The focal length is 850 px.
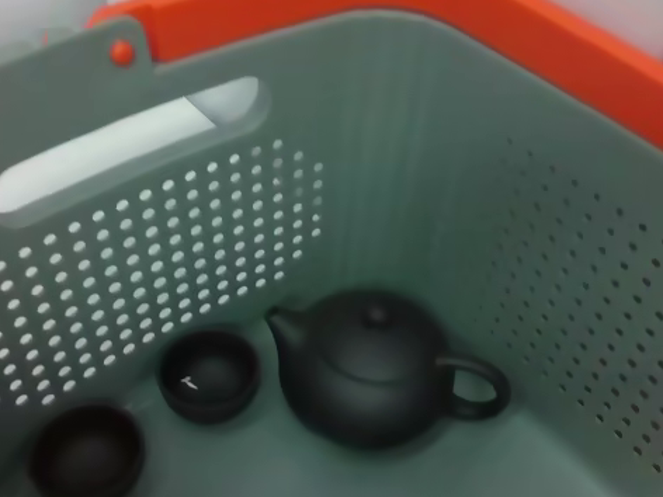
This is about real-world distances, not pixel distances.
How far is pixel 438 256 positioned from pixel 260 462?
0.128 m

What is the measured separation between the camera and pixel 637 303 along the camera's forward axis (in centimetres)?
32.5

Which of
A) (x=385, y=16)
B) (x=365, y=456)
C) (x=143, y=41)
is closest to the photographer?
(x=143, y=41)

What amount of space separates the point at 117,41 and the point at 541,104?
15.2cm

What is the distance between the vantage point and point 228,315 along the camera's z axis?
0.407m

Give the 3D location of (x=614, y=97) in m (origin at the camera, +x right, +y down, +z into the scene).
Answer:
(0.096, -0.051, 0.292)

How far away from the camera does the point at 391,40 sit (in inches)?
13.33

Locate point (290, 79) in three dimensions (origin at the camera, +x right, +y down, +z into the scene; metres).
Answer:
(-0.016, -0.066, 0.335)

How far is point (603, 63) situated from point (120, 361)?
9.22 inches

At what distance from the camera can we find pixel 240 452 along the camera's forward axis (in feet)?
1.258

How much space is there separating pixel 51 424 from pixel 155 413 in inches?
1.92

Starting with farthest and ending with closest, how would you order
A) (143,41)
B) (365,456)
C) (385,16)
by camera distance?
(365,456) > (385,16) > (143,41)

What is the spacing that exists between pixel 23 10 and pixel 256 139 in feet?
1.085

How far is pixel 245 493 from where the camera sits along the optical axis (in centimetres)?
37.1

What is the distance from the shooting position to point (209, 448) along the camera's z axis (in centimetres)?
38.4

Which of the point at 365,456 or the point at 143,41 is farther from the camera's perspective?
the point at 365,456

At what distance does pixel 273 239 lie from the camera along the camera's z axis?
39.1cm

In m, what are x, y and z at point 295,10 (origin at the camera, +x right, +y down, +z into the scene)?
(-0.013, -0.089, 0.321)

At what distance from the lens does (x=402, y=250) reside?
0.421 metres

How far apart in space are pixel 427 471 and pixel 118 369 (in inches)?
5.78

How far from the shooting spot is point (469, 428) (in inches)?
15.76

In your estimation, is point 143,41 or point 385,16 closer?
point 143,41
